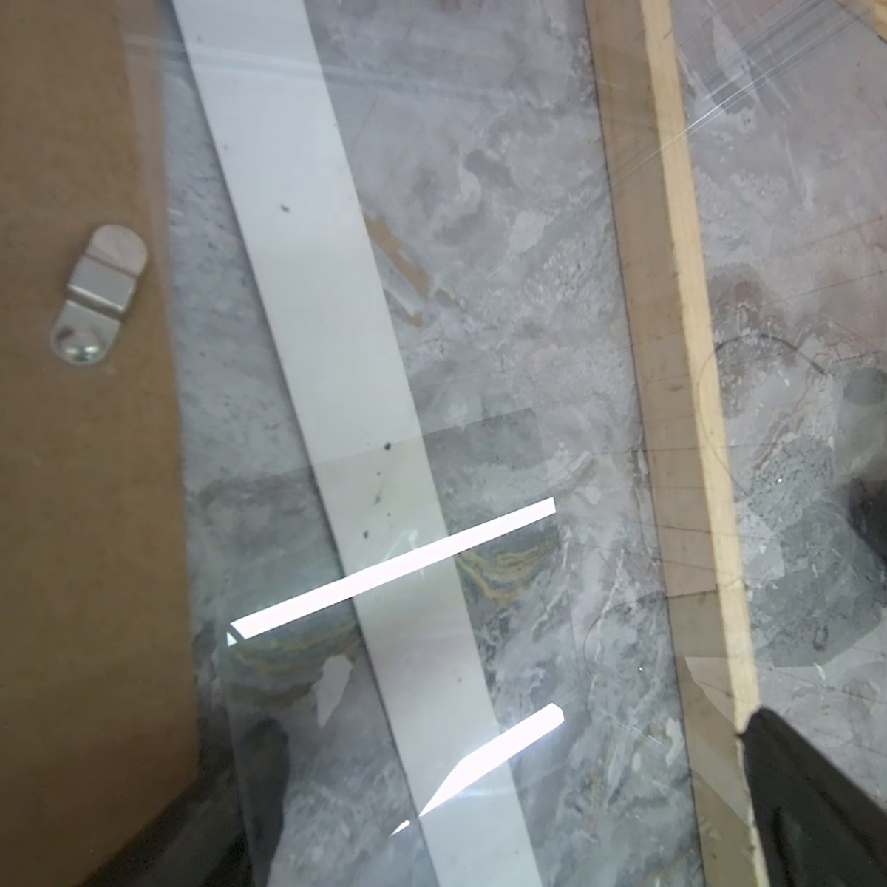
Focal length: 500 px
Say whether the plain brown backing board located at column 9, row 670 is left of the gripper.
yes
